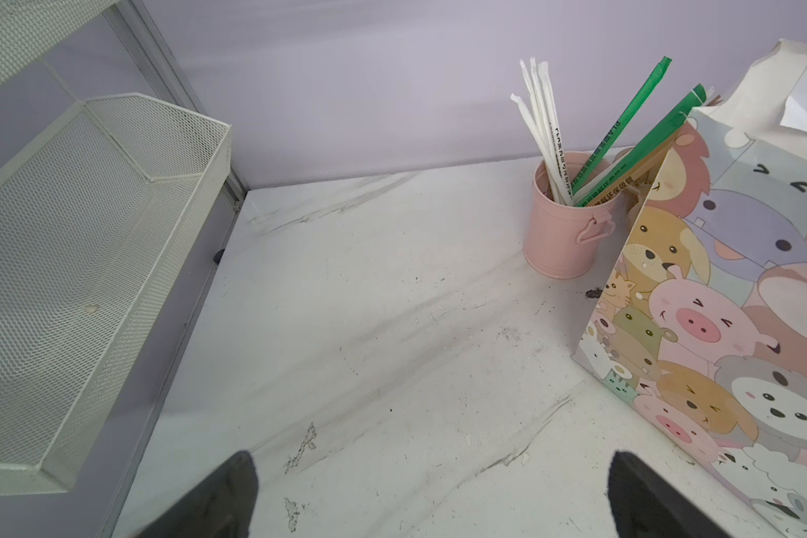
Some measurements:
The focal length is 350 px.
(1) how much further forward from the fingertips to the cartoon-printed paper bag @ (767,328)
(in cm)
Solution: Roughly 9.9 centimeters ahead of the tips.
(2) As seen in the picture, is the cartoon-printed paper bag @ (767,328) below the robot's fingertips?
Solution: No.
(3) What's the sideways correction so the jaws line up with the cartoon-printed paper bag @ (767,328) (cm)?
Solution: Maybe 18.7 centimeters right.
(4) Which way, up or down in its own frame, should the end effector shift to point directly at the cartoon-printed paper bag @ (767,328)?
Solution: Move the gripper down.
